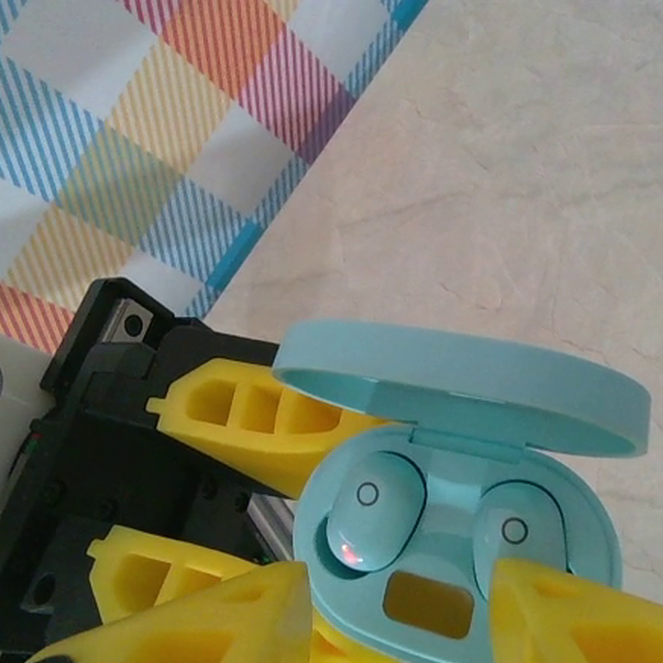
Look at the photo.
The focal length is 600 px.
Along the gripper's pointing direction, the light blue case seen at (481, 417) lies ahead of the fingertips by 1 in.
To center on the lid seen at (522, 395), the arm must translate right.
